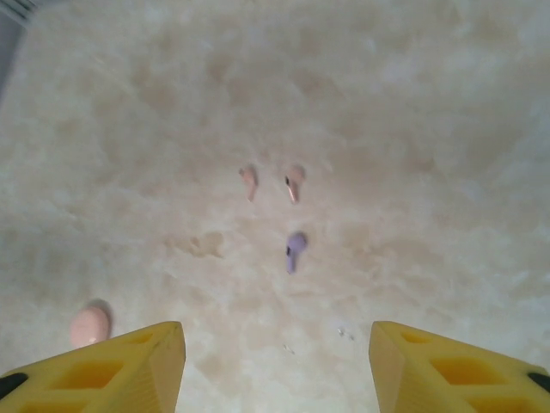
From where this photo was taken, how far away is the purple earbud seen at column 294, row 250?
30.2 centimeters
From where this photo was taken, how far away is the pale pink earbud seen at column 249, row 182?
34.0 centimeters
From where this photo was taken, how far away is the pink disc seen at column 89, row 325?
36.0 centimeters
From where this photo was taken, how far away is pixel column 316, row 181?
31.6 centimeters
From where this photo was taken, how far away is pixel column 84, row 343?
35.7 centimeters
